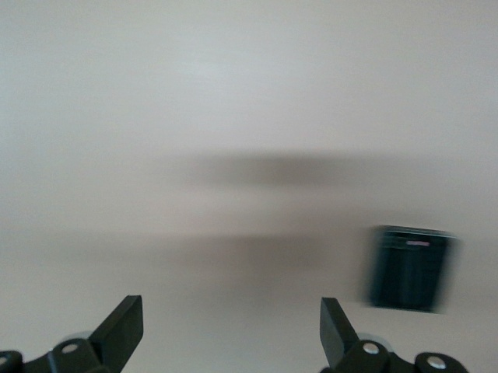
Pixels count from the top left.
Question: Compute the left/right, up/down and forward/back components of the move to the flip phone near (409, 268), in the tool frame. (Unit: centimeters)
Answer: 16.2 cm to the right; 2.4 cm down; 12.2 cm forward

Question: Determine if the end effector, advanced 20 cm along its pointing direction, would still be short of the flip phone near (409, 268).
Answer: no

